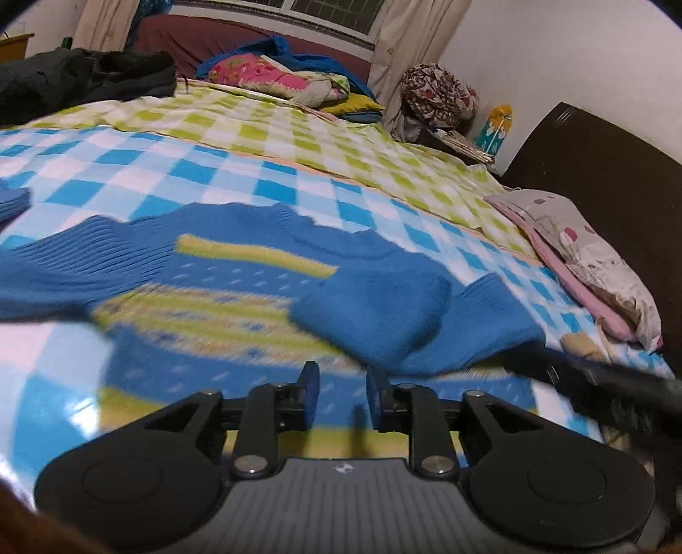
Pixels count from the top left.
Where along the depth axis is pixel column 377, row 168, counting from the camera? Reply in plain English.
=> That's 0.661 meters.
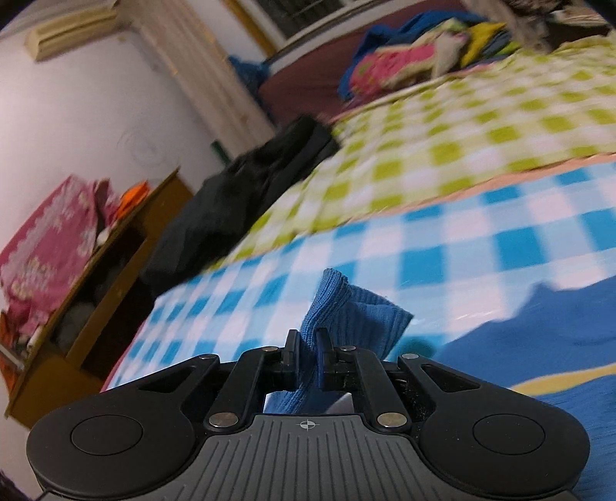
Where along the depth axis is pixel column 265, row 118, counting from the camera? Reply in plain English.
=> That's 1.945 meters.
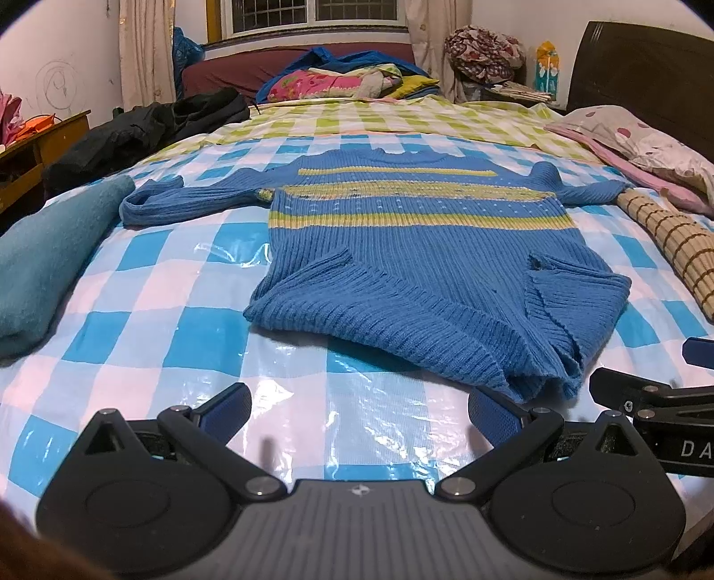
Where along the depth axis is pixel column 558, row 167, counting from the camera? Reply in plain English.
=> That's 0.576 meters.
